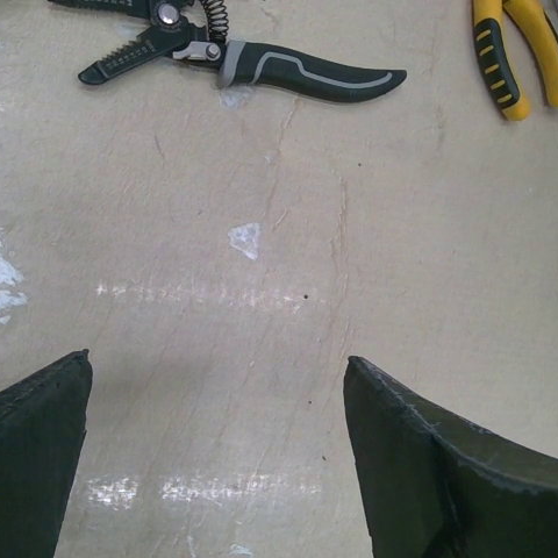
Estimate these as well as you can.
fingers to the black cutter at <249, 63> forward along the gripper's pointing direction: 14.6 cm
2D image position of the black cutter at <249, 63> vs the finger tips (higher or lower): Higher
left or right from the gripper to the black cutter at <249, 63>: Right
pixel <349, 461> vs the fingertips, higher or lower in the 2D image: Lower
